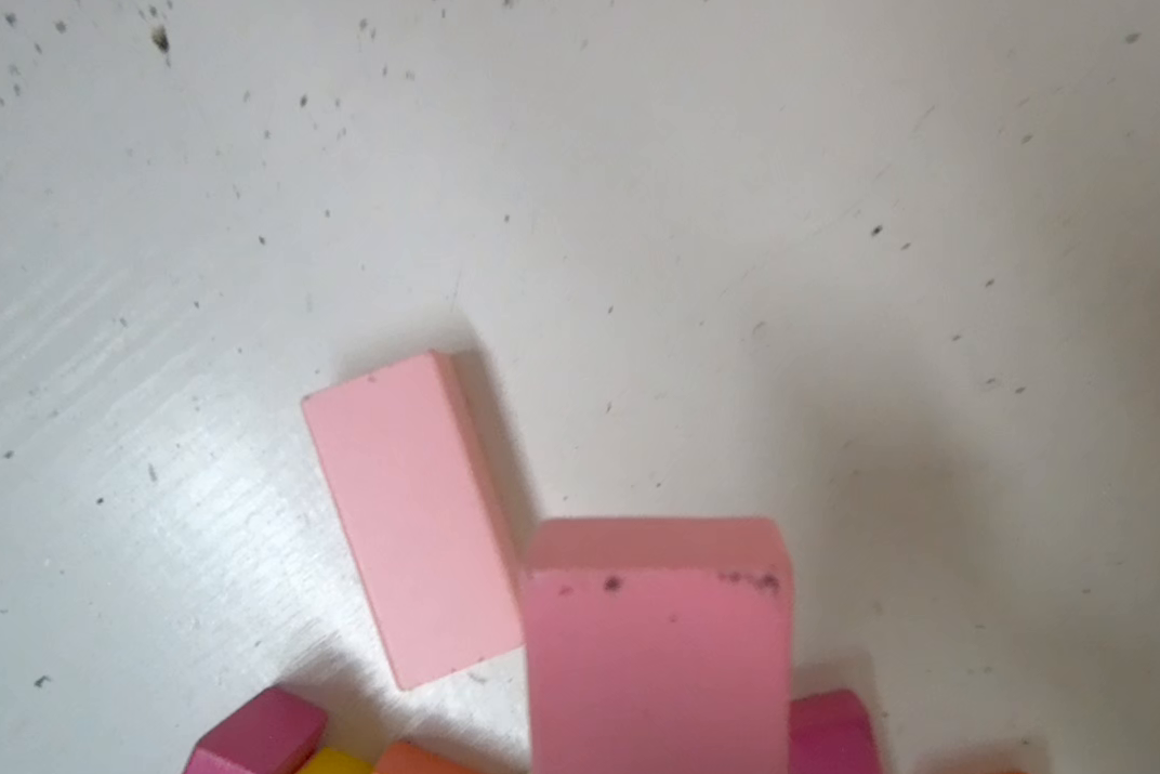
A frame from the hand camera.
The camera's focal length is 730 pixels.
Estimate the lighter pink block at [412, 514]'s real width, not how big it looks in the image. The lighter pink block at [412, 514]: about 3.0 centimeters.
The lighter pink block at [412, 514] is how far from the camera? Close to 14.8 centimeters.
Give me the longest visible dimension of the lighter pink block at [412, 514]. About 6.0 centimeters, I think.
